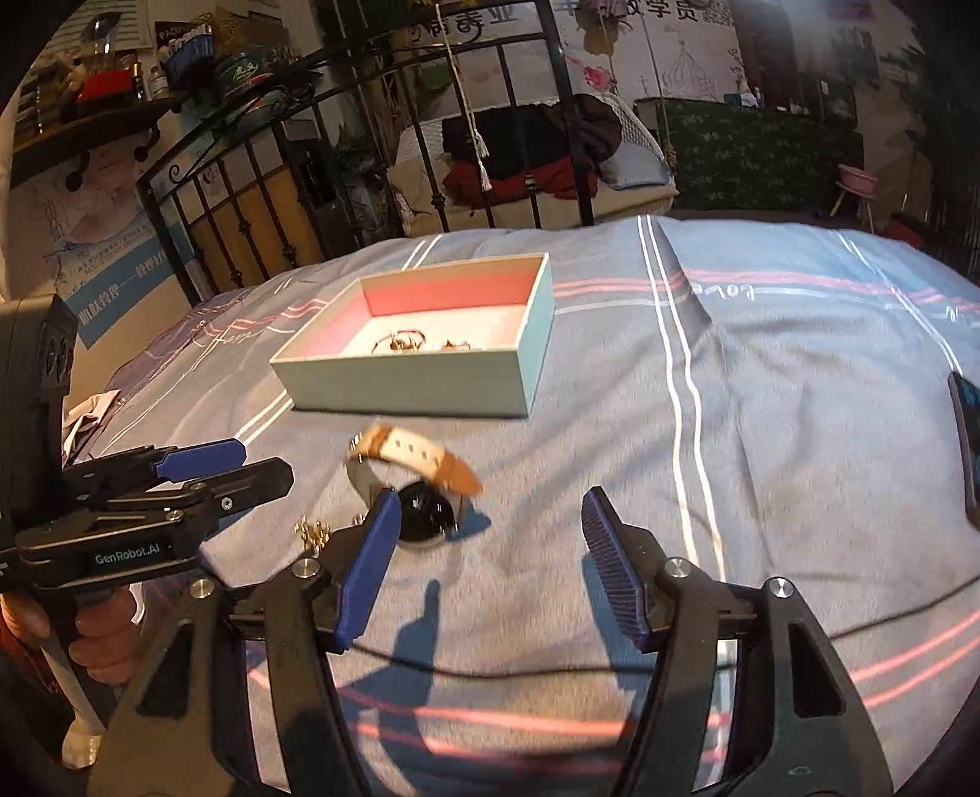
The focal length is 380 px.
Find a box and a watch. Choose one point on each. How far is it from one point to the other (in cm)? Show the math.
Box: pixel (491, 303), depth ≈ 34.8 cm
Watch: pixel (427, 507), depth ≈ 17.1 cm
Difference in the image plane ≈ 14.4 cm
Depth difference = 34.8 - 17.1 = 17.7 cm
Straight-line distance = √(difference in the image plane² + depth difference²) = √(14.4² + 17.7²) = 22.8 cm
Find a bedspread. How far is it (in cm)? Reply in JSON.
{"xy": [746, 383], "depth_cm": 19.6}
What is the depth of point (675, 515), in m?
0.15
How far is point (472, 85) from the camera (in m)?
1.82
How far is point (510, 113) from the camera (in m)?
1.35
